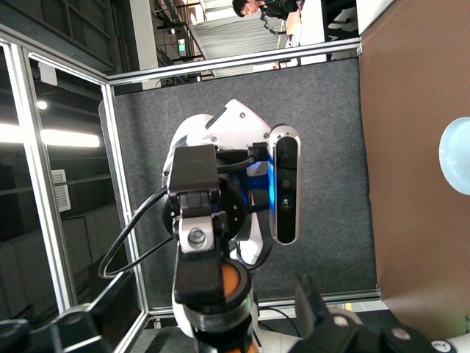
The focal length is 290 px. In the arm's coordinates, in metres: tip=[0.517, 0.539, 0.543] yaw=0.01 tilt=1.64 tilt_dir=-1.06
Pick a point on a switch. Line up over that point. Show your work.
Switch: pixel (231, 278)
Where the gripper would land: (219, 281)
Offset right in the image ≈ 0.015 m
Offset up in the image ≈ -0.012 m
Image right, in the arm's axes = (cos(yaw), sin(yaw)) = (cos(0.01), sin(0.01)) = (1.000, 0.010)
Image up, in the arm's axes = (-sin(yaw), cos(yaw)) = (-0.010, 1.000)
Move = offset right × image right + offset up × image up = 0.015 × (1.000, 0.010) + (-0.012) × (-0.010, 1.000) = (0.015, -0.012) m
Target = tip + move = (0.517, 0.539) + (0.015, -0.012) = (0.532, 0.527) m
Distance to move = √(0.015² + (-0.012)²) = 0.019 m
Lined up before moving (within 0.02 m)? 0.019 < 0.02, so yes
